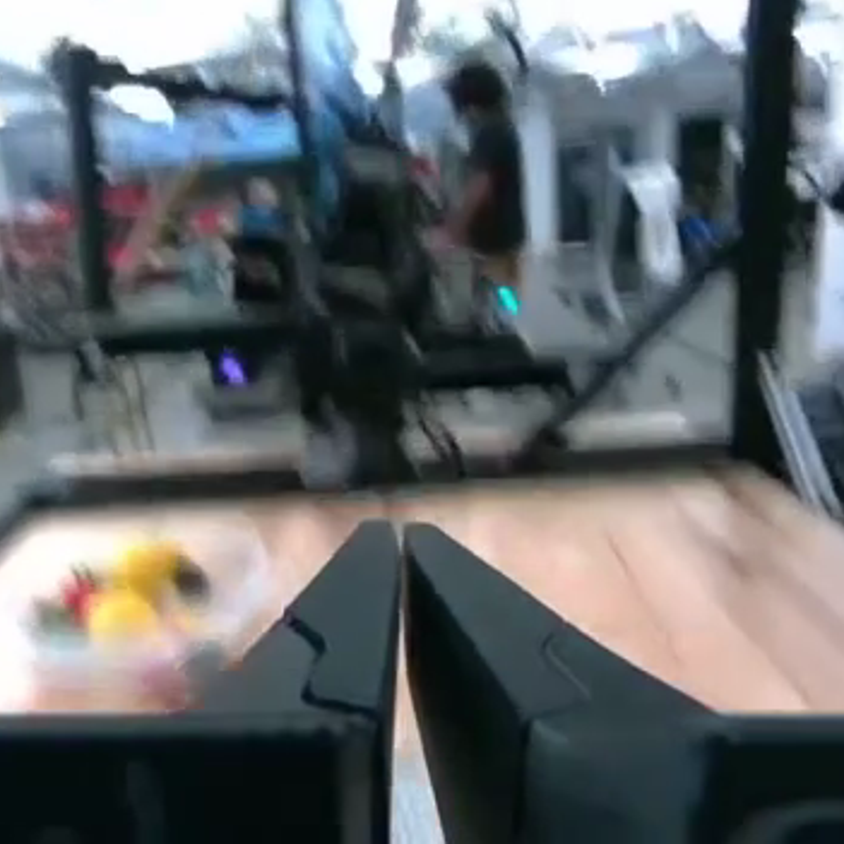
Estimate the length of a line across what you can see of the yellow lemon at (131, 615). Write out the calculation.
Real size ≈ 4.5 cm
Edge pixels: (87, 615), (157, 615)
Size in the image = 157 - 87 = 70 px
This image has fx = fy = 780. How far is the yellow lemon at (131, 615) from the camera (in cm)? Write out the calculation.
Distance = focal length · real size / size in the image = 780 · 4.5 / 70 = 50.1 cm
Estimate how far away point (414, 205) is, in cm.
56.7
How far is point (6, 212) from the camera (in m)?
4.027
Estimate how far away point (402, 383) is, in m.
0.771
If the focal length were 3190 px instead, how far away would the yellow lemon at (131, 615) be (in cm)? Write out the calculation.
Distance = focal length · real size / size in the image = 3190 · 4.5 / 70 = 205.1 cm
